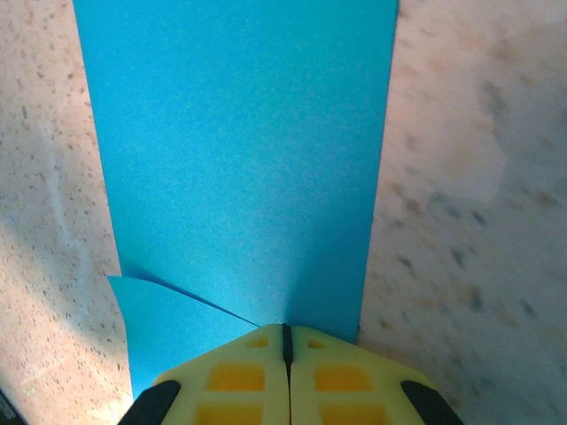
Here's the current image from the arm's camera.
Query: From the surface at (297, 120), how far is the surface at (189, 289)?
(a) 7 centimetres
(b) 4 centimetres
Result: a
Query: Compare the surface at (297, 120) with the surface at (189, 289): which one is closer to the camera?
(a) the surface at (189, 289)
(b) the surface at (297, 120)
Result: b
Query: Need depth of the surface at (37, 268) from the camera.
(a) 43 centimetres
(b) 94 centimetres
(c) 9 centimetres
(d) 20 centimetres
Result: d
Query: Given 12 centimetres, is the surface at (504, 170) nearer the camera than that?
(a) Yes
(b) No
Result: a
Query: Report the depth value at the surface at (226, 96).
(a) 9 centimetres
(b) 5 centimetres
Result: a
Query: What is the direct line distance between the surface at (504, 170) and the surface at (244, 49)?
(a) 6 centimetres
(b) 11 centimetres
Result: a
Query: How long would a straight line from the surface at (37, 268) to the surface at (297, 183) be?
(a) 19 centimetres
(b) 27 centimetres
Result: a
